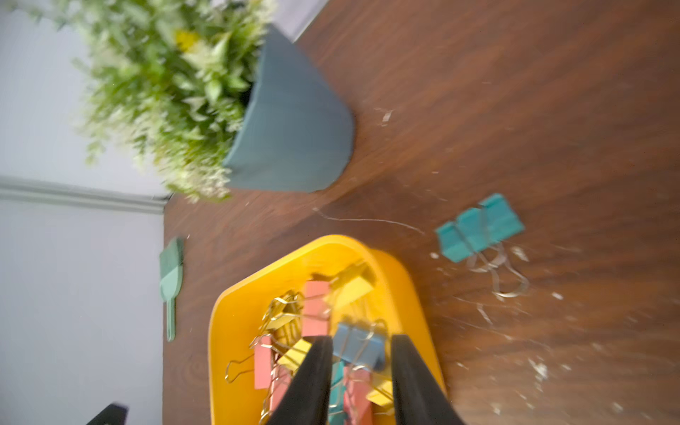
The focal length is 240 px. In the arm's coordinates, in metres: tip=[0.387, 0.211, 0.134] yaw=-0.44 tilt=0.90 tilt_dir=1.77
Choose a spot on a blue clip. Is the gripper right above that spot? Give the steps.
Blue clip: at (497, 217)
Spot straight below the gripper: (442, 313)
Offset right in the picture ≈ 0.045 m
Offset up in the picture ≈ 0.062 m
Picture right, in the arm's axes = (cos(yaw), sin(yaw)) = (cos(-0.44), sin(-0.44)) = (0.905, -0.426)
Picture up, in the arm's axes = (-sin(yaw), cos(yaw)) = (0.426, 0.905)
Move = offset right × picture right + offset up × picture up = 0.045 × (0.905, -0.426) + 0.062 × (0.426, 0.905) = (0.067, 0.037) m
Target = tip + move = (0.387, 0.211) + (0.067, 0.037) = (0.454, 0.248) m
Length of the move = √(0.067² + 0.037²) = 0.077 m
Lined up (within 0.02 m)? 0.077 ≥ 0.02, so no
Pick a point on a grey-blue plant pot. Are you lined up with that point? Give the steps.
Grey-blue plant pot: at (291, 149)
Spot straight below the gripper: (442, 313)
Offset right in the picture ≈ -0.081 m
Offset up in the picture ≈ 0.116 m
Picture right, in the arm's axes = (cos(yaw), sin(yaw)) = (cos(-0.44), sin(-0.44)) = (0.905, -0.426)
Picture up, in the arm's axes = (-sin(yaw), cos(yaw)) = (0.426, 0.905)
Move = offset right × picture right + offset up × picture up = -0.081 × (0.905, -0.426) + 0.116 × (0.426, 0.905) = (-0.024, 0.139) m
Target = tip + move = (0.387, 0.211) + (-0.024, 0.139) = (0.363, 0.350) m
Length of the move = √((-0.024)² + 0.139²) = 0.141 m
Lined up (within 0.02 m)? 0.141 ≥ 0.02, so no
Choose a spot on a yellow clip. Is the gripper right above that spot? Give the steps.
Yellow clip: at (291, 359)
Spot straight below the gripper: (442, 313)
Offset right in the picture ≈ -0.160 m
Offset up in the picture ≈ -0.059 m
Picture right, in the arm's axes = (cos(yaw), sin(yaw)) = (cos(-0.44), sin(-0.44)) = (0.905, -0.426)
Picture up, in the arm's axes = (-sin(yaw), cos(yaw)) = (0.426, 0.905)
Move = offset right × picture right + offset up × picture up = -0.160 × (0.905, -0.426) + (-0.059) × (0.426, 0.905) = (-0.170, 0.015) m
Target = tip + move = (0.387, 0.211) + (-0.170, 0.015) = (0.217, 0.226) m
Length of the move = √((-0.170)² + 0.015²) = 0.171 m
Lined up (within 0.02 m)? 0.171 ≥ 0.02, so no
